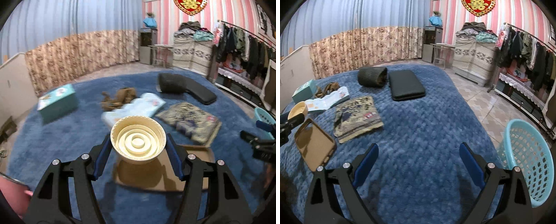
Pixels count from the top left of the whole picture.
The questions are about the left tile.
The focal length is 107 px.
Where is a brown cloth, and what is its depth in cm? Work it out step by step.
Location: (119, 98)
Opposite edges: (101, 102), (136, 95)
Apparent size = sqrt((136 - 101)**2 + (102 - 95)**2) = 36 px
Real size ~ 8.4 cm
Distance = focal length * real size / apparent size = 107 * 8.4 / 36 = 25.0 cm
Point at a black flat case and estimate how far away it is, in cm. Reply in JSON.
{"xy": [201, 93], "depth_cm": 28.9}
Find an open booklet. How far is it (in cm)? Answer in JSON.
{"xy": [138, 106], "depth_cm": 23.7}
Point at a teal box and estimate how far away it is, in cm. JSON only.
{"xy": [57, 101], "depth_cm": 20.6}
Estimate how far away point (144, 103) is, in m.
0.245
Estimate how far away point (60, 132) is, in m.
0.184
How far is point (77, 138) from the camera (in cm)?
17.8
